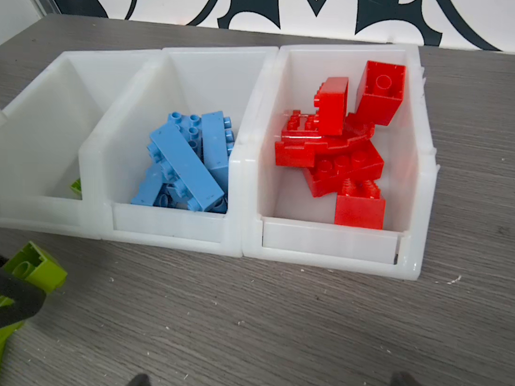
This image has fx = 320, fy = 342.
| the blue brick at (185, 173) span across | 1.3 inches. |
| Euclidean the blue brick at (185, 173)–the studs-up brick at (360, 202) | 5.1 inches. |
